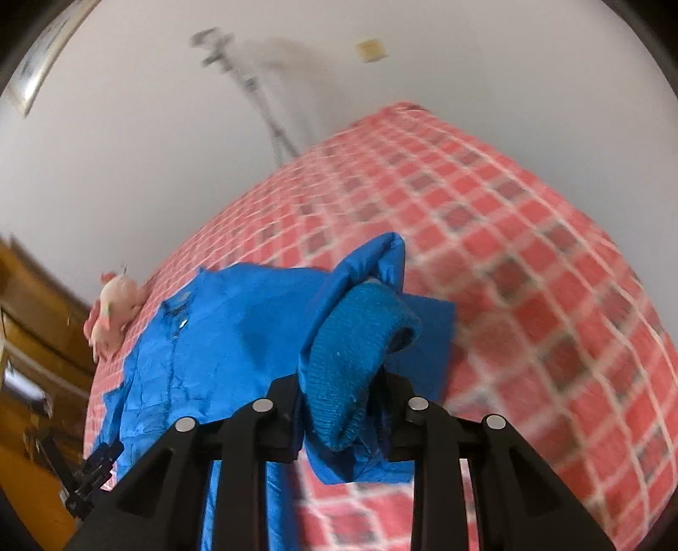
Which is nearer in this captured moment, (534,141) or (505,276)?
(505,276)

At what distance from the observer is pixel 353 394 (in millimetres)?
78

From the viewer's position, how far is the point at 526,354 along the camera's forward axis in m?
0.18

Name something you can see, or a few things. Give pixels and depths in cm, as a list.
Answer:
- sleeve cuff (355, 347): 8.5 cm

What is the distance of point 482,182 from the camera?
0.991ft

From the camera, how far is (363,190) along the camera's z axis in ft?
1.35

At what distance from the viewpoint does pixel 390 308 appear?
9.1 centimetres

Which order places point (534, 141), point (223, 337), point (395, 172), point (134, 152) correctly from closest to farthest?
point (223, 337)
point (395, 172)
point (134, 152)
point (534, 141)

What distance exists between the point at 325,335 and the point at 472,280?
20.9 centimetres

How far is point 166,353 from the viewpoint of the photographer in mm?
395

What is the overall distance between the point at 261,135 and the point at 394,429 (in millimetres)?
1083

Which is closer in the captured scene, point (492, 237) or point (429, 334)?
point (429, 334)

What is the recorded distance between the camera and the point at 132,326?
2.095ft

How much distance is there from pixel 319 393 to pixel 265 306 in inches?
10.74

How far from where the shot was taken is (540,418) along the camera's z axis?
0.15m

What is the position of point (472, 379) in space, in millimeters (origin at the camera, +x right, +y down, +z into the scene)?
(115, 79, 195)

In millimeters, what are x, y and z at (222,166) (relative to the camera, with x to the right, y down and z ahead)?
(-490, -514, 928)

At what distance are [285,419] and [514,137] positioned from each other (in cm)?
143.3
